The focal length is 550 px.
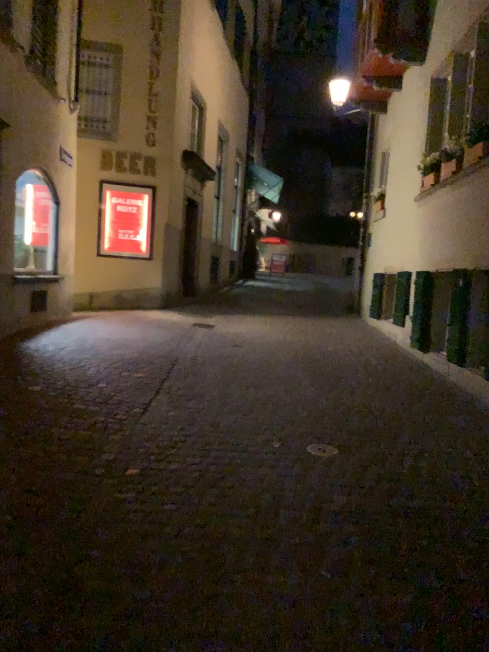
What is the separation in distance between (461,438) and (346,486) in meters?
1.40

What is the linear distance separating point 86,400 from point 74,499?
1.76 m

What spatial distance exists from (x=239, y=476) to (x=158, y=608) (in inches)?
48.1

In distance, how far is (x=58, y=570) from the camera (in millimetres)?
2199

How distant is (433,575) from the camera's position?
7.45 ft

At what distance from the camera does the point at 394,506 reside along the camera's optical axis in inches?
113

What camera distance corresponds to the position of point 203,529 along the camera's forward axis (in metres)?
2.57

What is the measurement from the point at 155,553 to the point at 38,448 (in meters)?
1.32

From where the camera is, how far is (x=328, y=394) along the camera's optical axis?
16.3 ft

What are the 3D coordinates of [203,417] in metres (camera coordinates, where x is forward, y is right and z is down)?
(4.21, -0.31, 0.76)

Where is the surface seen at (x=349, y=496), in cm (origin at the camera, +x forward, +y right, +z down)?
(299, 58, 97)

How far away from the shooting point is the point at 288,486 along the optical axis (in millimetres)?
3076

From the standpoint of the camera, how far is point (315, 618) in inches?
76.7

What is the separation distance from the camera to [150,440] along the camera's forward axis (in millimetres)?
3707

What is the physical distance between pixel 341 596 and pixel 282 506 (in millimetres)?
760

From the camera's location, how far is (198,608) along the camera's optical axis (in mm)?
2021

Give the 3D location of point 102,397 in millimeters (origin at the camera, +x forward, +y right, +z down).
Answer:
(4543, -1180, 653)
